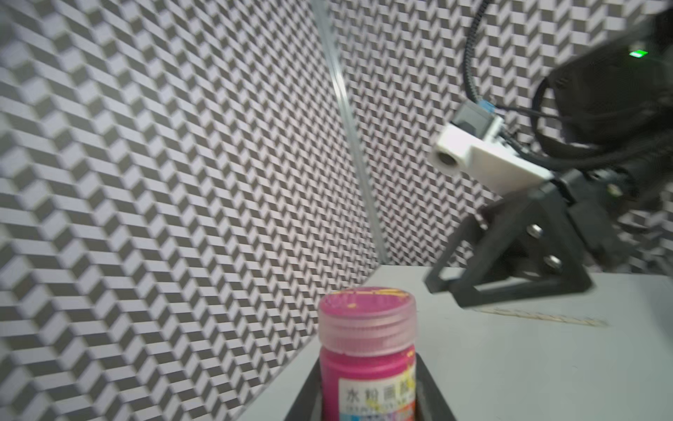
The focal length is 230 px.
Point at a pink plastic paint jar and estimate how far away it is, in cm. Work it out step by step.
Position in the image: (365, 318)
Endpoints: (320, 353), (414, 353)
Size in the image = 414 - 320 = 94 px
True size: about 3.0 cm
Depth = focal length * true size / size in the image = 230 * 3.0 / 94 = 7.3 cm
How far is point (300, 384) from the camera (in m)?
0.480
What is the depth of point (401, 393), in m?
0.070
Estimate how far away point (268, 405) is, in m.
0.072
